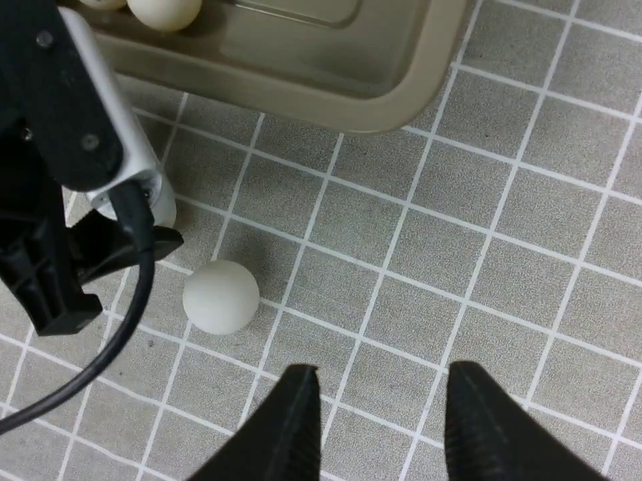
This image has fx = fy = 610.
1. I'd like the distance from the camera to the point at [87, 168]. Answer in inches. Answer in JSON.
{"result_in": 8.9}
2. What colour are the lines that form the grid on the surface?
White
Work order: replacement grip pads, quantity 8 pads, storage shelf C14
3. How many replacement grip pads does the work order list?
8 pads
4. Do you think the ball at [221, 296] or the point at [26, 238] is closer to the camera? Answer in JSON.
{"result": "point at [26, 238]"}
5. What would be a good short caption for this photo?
Robot gripper working above a tiled surface
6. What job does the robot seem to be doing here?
Moving white balls to or from a tray
